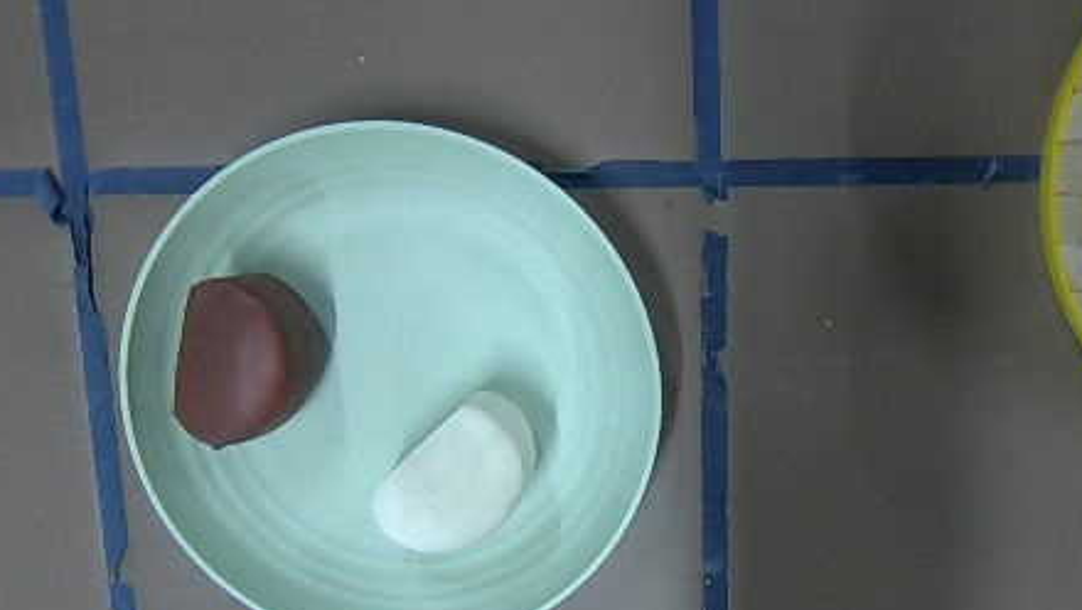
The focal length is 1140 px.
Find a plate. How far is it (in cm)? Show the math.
Position in the image: (461, 239)
Opposite edges: (119, 387), (660, 387)
Span in the image = 660 - 119 = 541 px
Physical span ≈ 19.8 cm
Depth = focal length · physical span / span in the image = 1140 · 19.8 / 541 = 41.7 cm
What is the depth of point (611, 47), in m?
0.421
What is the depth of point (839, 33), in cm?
42.0
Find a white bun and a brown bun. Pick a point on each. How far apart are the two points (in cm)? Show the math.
White bun: pixel (461, 471), depth ≈ 41.0 cm
Brown bun: pixel (244, 360), depth ≈ 40.4 cm
Difference in the image plane ≈ 8.5 cm
Depth difference = 41.0 - 40.4 = 0.6 cm
Straight-line distance = √(difference in the image plane² + depth difference²) = √(8.5² + 0.6²) = 8.5 cm
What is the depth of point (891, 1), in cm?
41.7
